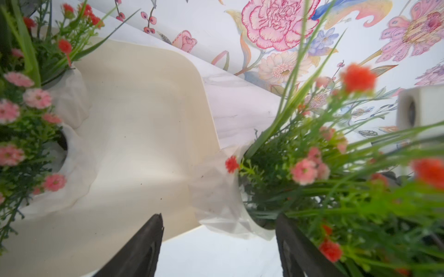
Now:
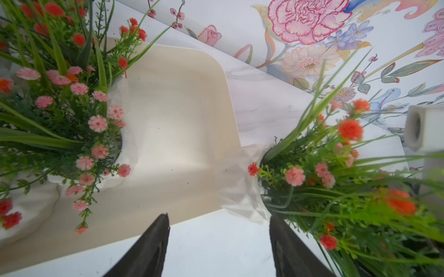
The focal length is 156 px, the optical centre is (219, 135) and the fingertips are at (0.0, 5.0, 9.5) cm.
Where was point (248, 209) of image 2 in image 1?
[229, 221]
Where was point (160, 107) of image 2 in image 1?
[128, 113]
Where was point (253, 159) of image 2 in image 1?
[232, 155]
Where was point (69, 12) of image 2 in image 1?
out of view
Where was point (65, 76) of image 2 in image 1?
out of view
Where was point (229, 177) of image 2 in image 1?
[206, 184]
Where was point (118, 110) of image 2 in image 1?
[44, 97]
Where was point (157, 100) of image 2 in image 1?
[124, 105]
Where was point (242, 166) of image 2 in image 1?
[220, 168]
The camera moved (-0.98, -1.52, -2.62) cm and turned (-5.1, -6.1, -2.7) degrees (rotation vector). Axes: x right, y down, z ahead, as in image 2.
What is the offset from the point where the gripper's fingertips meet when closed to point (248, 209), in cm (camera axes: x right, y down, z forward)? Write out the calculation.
Match in image 1: (229, 221)
Lens distortion: small
With the camera's turn undone = (229, 221) rotated by (5.1, 6.1, 2.7) degrees = (241, 205)
Disparity in x = 241 - 248 = -7 px, too small to triangulate
Depth by eye: about 16.4 cm
Right of the camera: about 3.0 cm
Down from the camera: about 7.4 cm
Offset = (right, down, depth) - fingertips = (3.0, 7.4, 16.4) - (0.0, 5.0, 9.5) = (3.0, 2.4, 6.9) cm
Would closing now pinch that exact spot? no
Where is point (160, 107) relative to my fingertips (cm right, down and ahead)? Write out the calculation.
Match in image 1: (128, 113)
Lens distortion: small
With the camera's turn undone = (128, 113) rotated by (5.1, 6.1, 2.7) degrees = (149, 96)
Disparity in x = 149 - 160 = -11 px
Pixels from centre = 149 - 219 = -70 px
Depth = (focal length * move right - pixels from centre * move ahead) / disparity = (156 * (-0.98) - (-70) * (-2.62)) / (-11) = (-152.88 - 183.4) / (-11) = -336.28 / (-11) = 30.6 cm
Right of the camera: about -11.6 cm
Down from the camera: about -5.0 cm
Offset = (right, down, depth) - fingertips = (-11.6, -5.0, 30.6) - (0.0, 5.0, 9.5) = (-11.6, -10.0, 21.1) cm
Would closing now pinch that exact spot? no
